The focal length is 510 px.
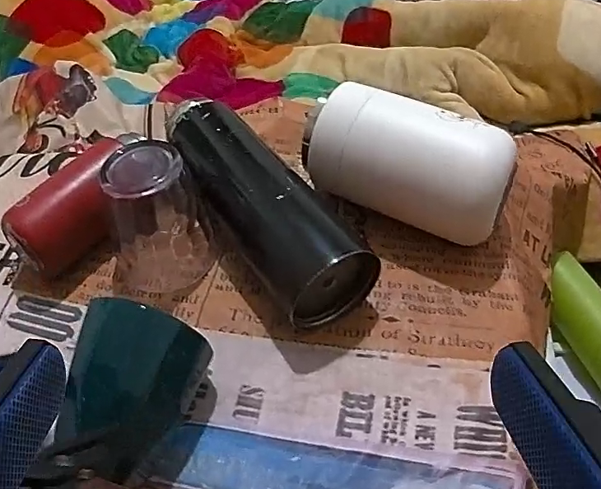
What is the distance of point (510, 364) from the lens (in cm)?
11.3

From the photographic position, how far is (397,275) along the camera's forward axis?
341 millimetres

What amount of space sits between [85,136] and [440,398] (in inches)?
20.44

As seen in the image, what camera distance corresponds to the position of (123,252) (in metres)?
0.320

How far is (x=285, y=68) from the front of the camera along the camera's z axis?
28.24 inches

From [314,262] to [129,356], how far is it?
110 millimetres

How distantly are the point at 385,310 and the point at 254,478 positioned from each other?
134 millimetres

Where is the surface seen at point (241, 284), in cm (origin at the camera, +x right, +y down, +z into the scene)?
(-4.0, 2.7, 34.3)

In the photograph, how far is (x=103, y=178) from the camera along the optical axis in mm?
300

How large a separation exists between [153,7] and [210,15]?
151 millimetres

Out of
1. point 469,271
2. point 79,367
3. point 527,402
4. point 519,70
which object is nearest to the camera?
point 527,402

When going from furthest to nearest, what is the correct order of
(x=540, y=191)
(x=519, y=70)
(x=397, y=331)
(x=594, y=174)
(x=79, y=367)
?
1. (x=519, y=70)
2. (x=594, y=174)
3. (x=540, y=191)
4. (x=397, y=331)
5. (x=79, y=367)

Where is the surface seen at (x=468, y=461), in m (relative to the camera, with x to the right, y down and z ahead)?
(0.093, 0.120, 0.253)

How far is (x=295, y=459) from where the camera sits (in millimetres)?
261

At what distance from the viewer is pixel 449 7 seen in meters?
0.679

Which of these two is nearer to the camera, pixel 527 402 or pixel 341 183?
pixel 527 402

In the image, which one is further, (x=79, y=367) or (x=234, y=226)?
(x=234, y=226)

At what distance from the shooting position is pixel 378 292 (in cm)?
33.3

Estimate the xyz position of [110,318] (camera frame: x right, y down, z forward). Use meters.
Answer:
(-0.089, 0.036, 0.227)

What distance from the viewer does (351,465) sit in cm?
25.8

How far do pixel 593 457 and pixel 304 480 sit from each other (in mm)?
202

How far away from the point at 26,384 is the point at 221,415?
0.200 m

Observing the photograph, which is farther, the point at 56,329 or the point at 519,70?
the point at 519,70
